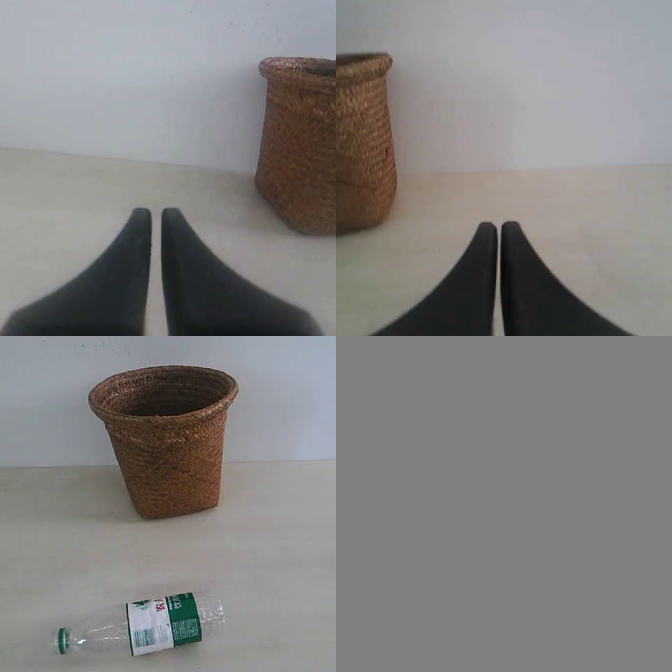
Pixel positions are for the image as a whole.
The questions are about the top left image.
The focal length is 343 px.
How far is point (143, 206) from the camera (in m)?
0.547
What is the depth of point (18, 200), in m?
0.526
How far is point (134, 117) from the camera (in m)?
0.642
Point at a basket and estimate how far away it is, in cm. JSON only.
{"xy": [322, 143], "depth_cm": 44.5}
